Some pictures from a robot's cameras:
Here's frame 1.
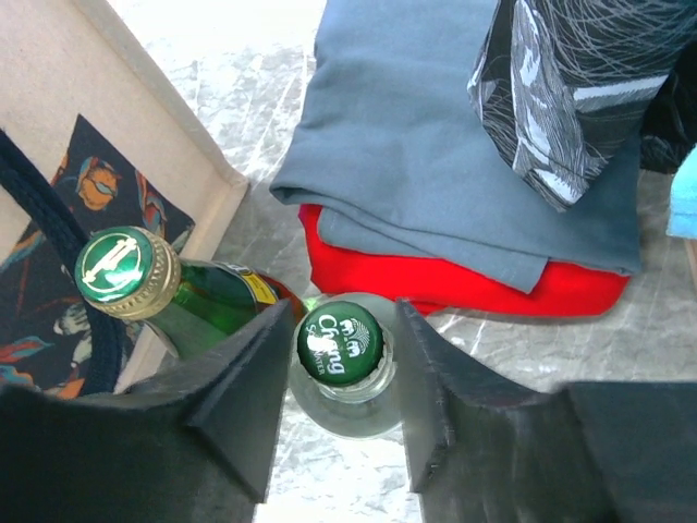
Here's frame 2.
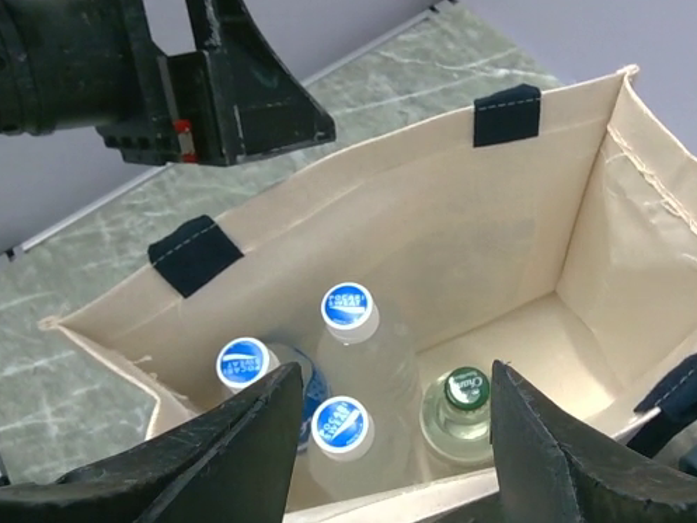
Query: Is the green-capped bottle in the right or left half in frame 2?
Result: right
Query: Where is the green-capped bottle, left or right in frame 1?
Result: left
